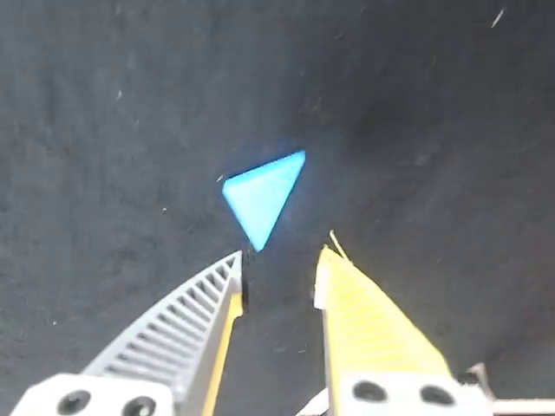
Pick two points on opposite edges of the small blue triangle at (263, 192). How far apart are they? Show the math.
Physical size ≈ 2.4 cm
Edges: (232, 177), (284, 203)
Size in pixels = √((284 - 232)² + (203 - 177)²) = 58 px
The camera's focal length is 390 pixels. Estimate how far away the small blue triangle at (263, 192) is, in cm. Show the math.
Distance = focal length · physical size / size in pixels = 390 · 2.4 / 58 = 16.1 cm
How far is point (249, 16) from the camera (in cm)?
12.5
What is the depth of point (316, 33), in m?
0.129
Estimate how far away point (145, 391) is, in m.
0.071
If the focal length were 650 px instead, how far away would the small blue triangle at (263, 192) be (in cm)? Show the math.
Distance = focal length · physical size / size in pixels = 650 · 2.4 / 58 = 26.9 cm
